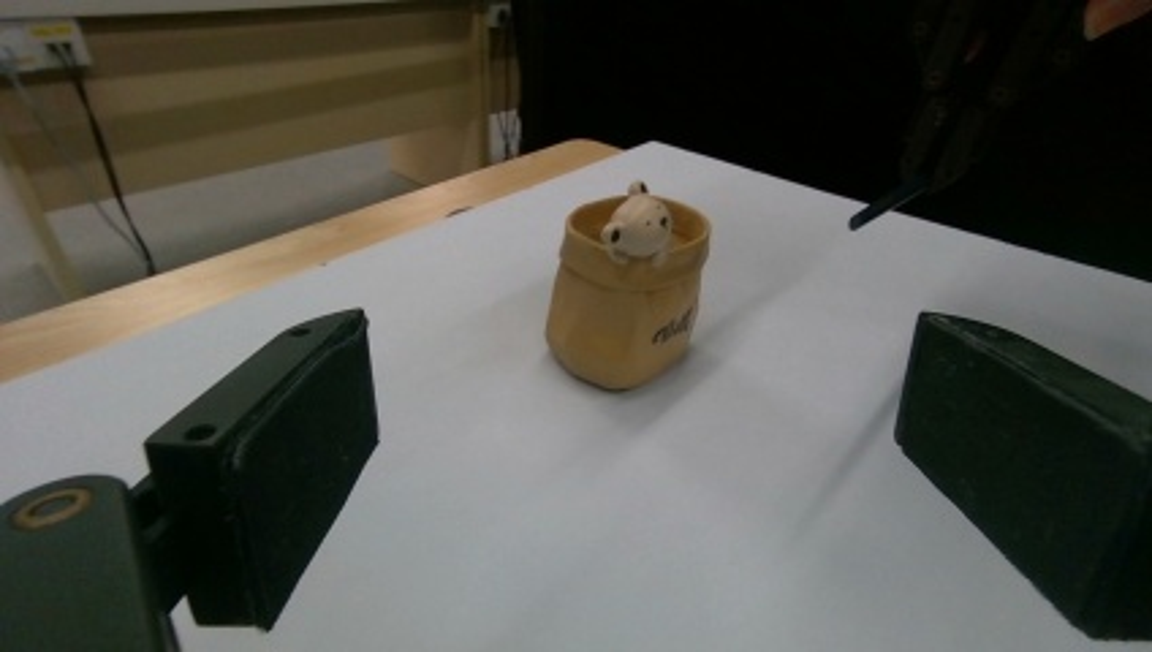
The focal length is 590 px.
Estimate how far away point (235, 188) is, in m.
2.14
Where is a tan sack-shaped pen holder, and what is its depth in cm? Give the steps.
Pixel: (626, 297)
Edge pixels: (555, 277), (696, 305)
Size in pixels = √((696 - 555)² + (305 - 277)²) = 144 px
Real size ≈ 7.4 cm
Depth = focal length × real size / size in pixels = 590 × 7.4 / 144 = 30.3 cm
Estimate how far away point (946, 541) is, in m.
0.24
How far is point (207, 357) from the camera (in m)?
0.31
